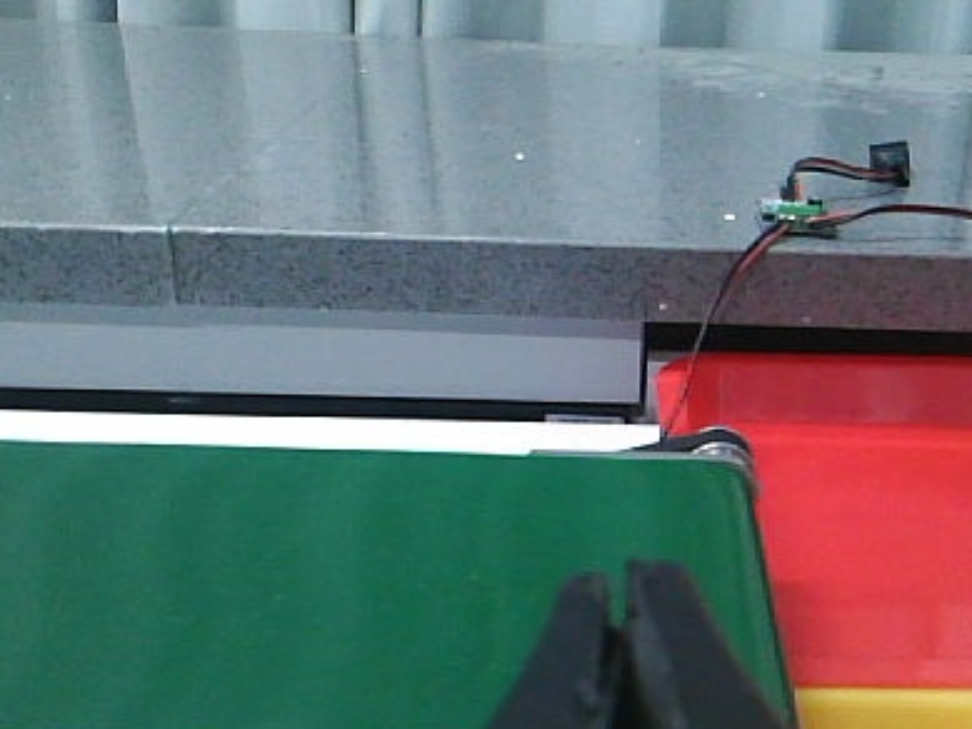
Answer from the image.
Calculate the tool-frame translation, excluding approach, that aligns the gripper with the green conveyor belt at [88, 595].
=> In the tool frame, pointing the fingers straight at the green conveyor belt at [88, 595] calls for a shift of 14.9 cm left and 11.8 cm down.
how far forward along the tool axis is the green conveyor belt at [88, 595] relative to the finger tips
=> Moving straight along its axis, the tool tip reaches the level of the green conveyor belt at [88, 595] after 19.6 cm.
